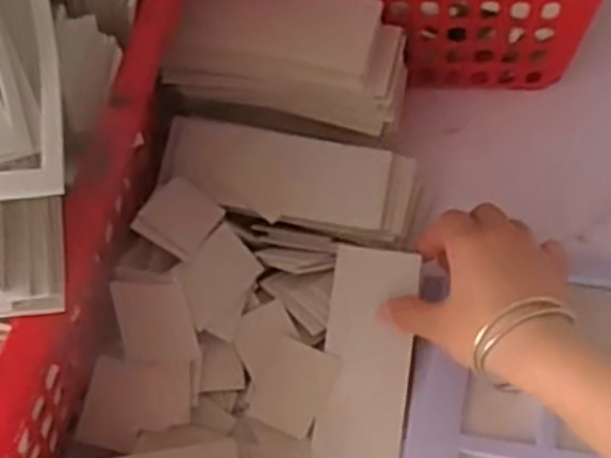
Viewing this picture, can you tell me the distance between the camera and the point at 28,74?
13.86 inches

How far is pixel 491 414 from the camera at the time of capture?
47.4 cm

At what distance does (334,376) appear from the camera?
1.636 feet

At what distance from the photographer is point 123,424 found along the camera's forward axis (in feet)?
1.592

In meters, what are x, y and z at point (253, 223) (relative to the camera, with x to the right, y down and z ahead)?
(-0.033, -0.002, 0.548)

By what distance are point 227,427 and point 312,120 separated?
0.217 m

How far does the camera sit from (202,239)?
19.90 inches

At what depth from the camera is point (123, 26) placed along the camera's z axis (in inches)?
18.19

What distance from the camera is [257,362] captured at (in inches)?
19.90

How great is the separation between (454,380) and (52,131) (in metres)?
0.272

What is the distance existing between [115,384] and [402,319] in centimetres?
17.5

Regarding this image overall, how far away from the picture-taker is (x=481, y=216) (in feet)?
1.622

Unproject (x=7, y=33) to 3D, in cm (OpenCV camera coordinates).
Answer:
(-11.9, -7.6, 35.9)

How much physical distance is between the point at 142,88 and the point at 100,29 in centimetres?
3.6

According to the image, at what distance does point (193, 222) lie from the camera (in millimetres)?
509

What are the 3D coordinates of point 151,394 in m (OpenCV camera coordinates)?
(-0.090, 0.098, 0.484)
